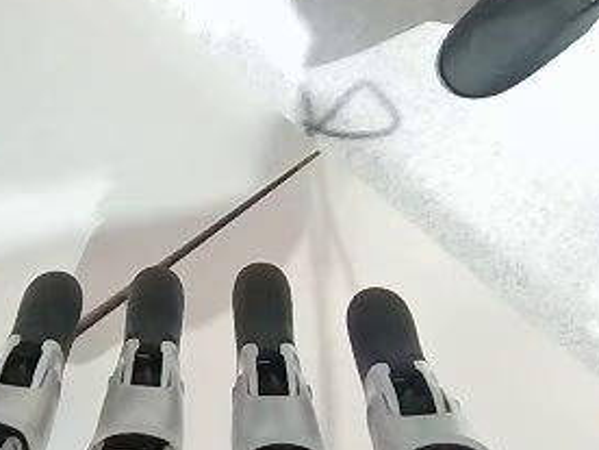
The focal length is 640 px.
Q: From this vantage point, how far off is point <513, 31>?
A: Roughly 527 mm from the viewpoint.
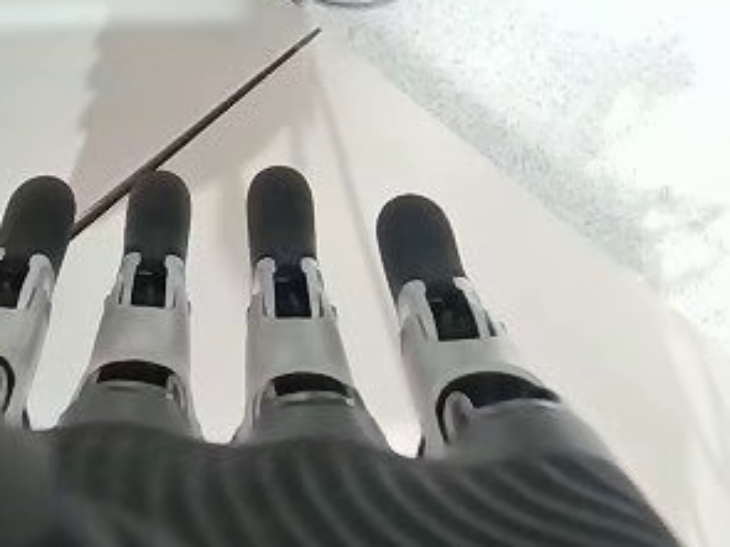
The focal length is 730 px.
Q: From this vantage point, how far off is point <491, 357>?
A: Roughly 97 mm from the viewpoint.
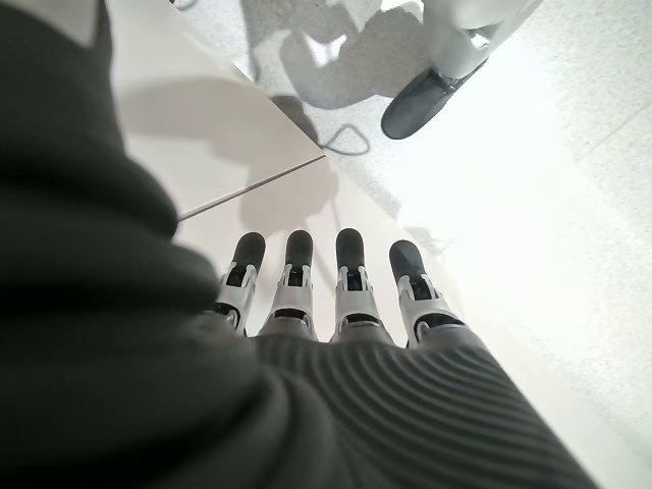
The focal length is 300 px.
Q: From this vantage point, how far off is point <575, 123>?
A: Roughly 466 mm from the viewpoint.
